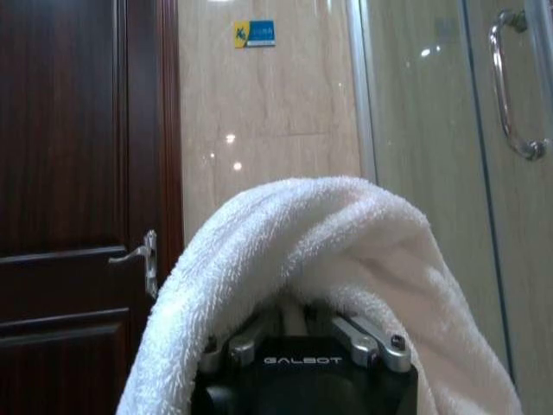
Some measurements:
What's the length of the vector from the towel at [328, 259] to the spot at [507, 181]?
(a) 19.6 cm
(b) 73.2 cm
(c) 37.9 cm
c
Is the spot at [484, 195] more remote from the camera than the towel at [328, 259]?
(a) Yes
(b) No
a
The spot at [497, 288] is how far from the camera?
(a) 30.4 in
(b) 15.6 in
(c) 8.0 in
b
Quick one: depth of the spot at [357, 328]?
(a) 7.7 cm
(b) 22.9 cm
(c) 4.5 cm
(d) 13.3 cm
d
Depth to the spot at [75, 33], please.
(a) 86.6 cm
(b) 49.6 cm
a
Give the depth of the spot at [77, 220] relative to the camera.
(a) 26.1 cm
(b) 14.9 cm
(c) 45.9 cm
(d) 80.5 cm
d
